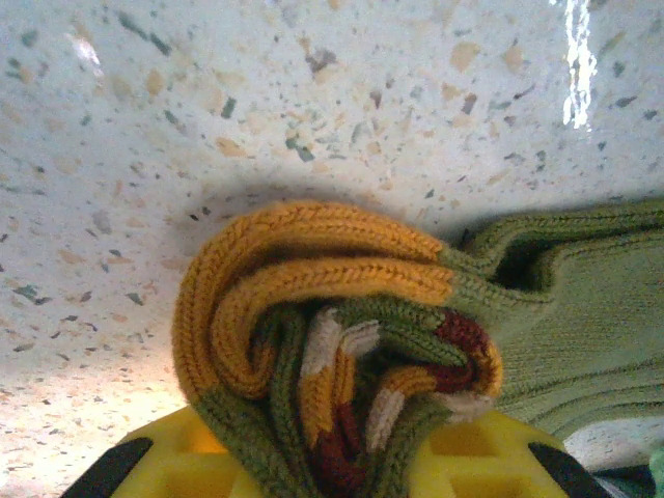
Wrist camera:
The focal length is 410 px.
Q: I'd like the distance from the camera to the coiled olive sock near (332, 342).
A: I'd say 6.8 centimetres.
Q: Does the gap between the lens and the spot at pixel (387, 251) exceed 5 centimetres? (Y/N)
A: Y.
Q: Estimate the distance that separates the spot at pixel (320, 457) and the coiled olive sock near (332, 342).
A: Close to 1.7 centimetres.
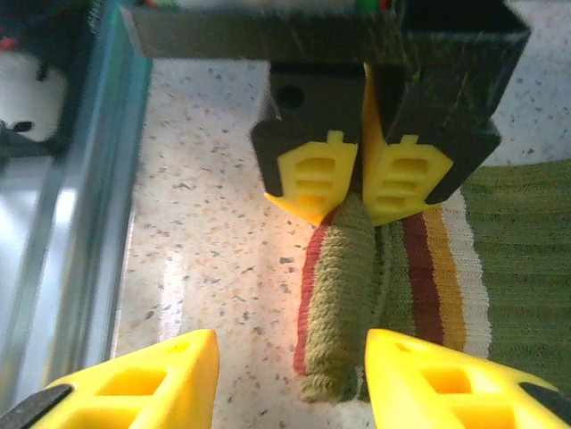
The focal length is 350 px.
Q: I'd like the distance from the camera to the spot at pixel (535, 168).
A: I'd say 15.3 centimetres.
Q: Does the gap between the lens and the spot at pixel (444, 210) exceed 20 centimetres? (Y/N)
A: N.
Q: Estimate the distance that separates the spot at pixel (379, 264) and the olive sock near (343, 305).
A: Close to 3.4 centimetres.
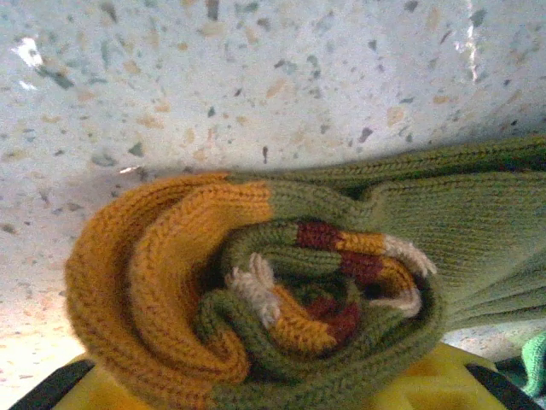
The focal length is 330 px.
Q: I'd like the distance from the camera to the rolled olive sock near (257, 299).
A: I'd say 6.1 centimetres.
Q: Does the gap between the lens and the desk near (257, 77) exceed 10 centimetres? (Y/N)
A: N.
Q: Estimate the distance that separates the rolled olive sock near (257, 299) and the desk near (257, 77).
A: Close to 3.9 centimetres.
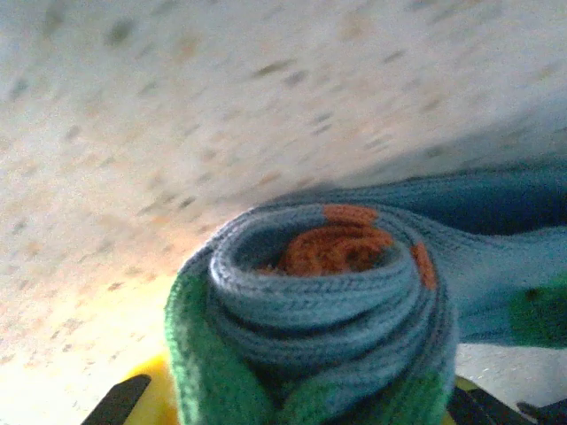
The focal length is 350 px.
Q: I'd like the distance from the camera to the blue-grey sock near (328, 292).
A: I'd say 6.0 centimetres.
Q: Does the gap between the lens and the spot at pixel (457, 213) exceed 5.7 centimetres? (Y/N)
A: Y.
Q: Estimate the distance that separates the spot at pixel (332, 88) and the blue-grey sock near (328, 292).
A: Close to 3.5 centimetres.
